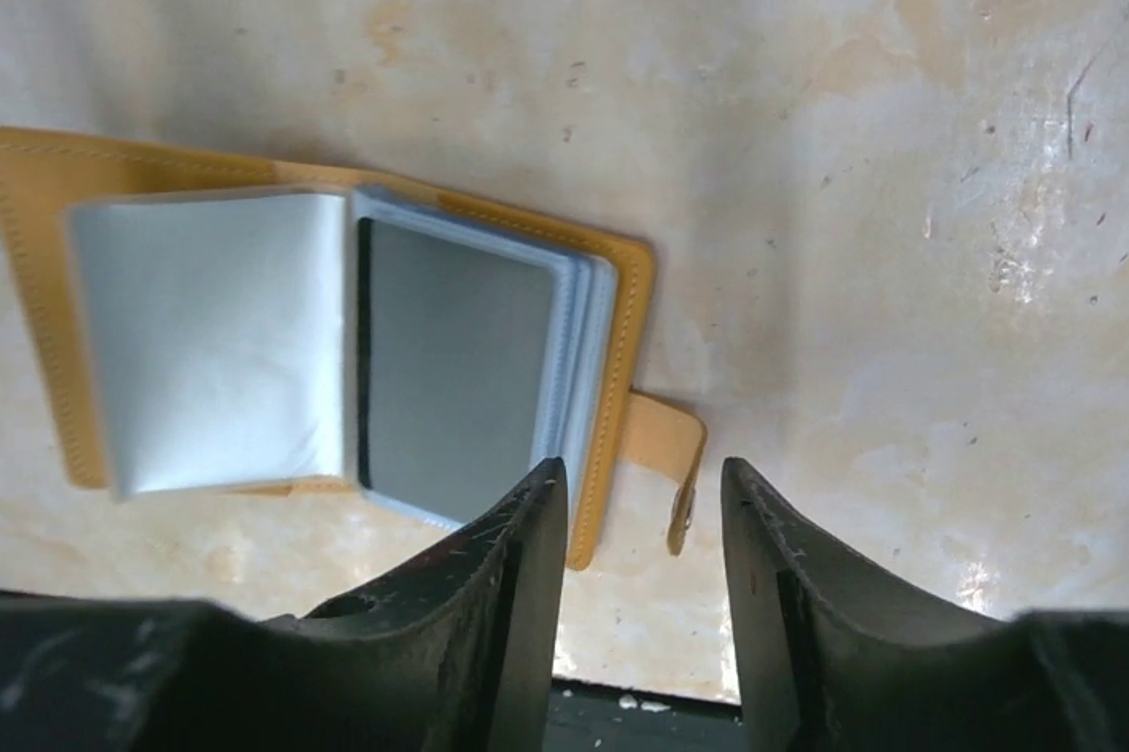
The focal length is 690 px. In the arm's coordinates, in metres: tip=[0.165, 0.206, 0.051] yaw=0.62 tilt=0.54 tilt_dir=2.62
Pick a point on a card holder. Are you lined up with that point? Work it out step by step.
Card holder: pixel (56, 170)
Where the gripper would land: (685, 396)
Offset right in the picture ≈ -0.138 m
Offset up in the picture ≈ 0.059 m
Picture right, in the arm's axes = (cos(yaw), sin(yaw)) = (cos(0.62), sin(0.62)) = (0.814, 0.581)
Picture up, in the arm's axes = (-sin(yaw), cos(yaw)) = (-0.581, 0.814)
Move = offset right × picture right + offset up × picture up = -0.138 × (0.814, 0.581) + 0.059 × (-0.581, 0.814) = (-0.147, -0.032) m
Goal = tip + move = (0.165, 0.206) + (-0.147, -0.032) = (0.018, 0.174) m
Distance to move = √((-0.147)² + (-0.032)²) = 0.150 m
Lined up (within 0.02 m)? 0.150 ≥ 0.02, so no
